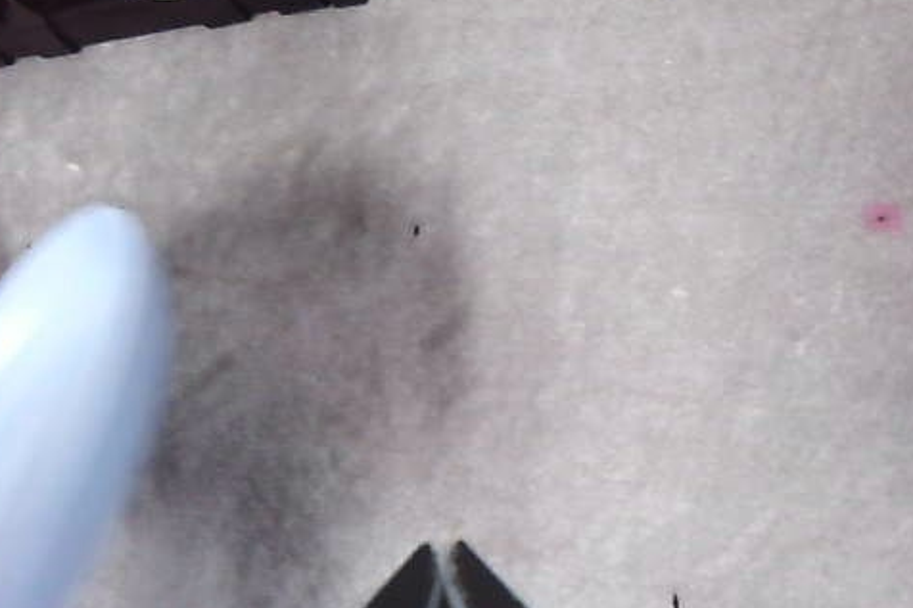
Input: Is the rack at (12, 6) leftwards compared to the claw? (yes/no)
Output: Yes
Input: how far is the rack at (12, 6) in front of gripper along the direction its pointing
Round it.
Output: 33 centimeters
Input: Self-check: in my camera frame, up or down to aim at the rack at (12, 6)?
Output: Up
